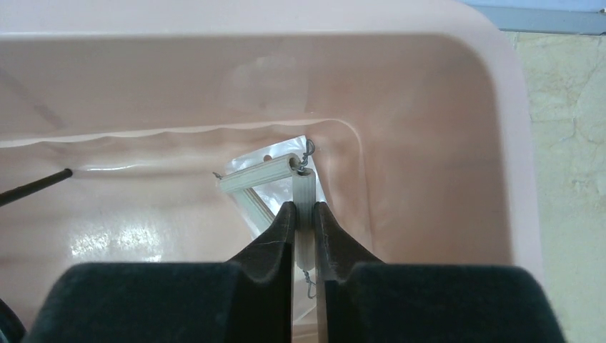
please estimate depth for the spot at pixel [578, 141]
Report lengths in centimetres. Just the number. 27.9
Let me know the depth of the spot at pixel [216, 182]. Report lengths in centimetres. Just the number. 21.4
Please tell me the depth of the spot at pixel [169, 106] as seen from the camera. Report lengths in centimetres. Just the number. 13.6
